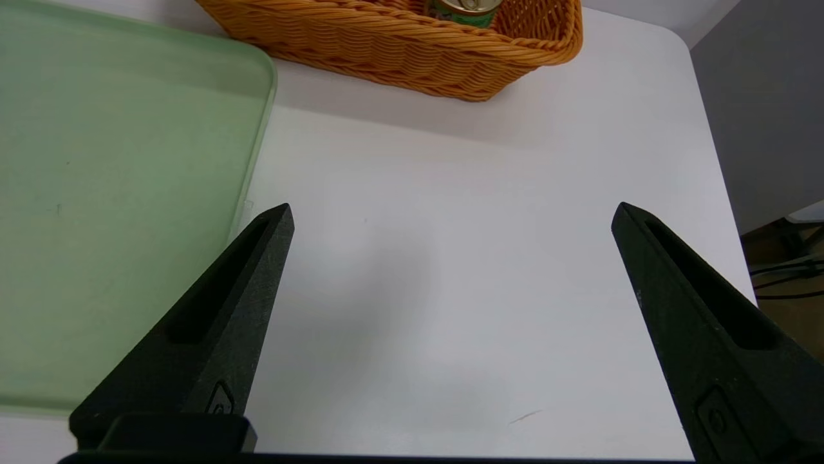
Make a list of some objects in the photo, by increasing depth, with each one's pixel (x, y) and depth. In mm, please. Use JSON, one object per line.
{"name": "green tray", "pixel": [129, 149], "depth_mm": 282}
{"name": "brown wicker basket", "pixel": [387, 42], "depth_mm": 289}

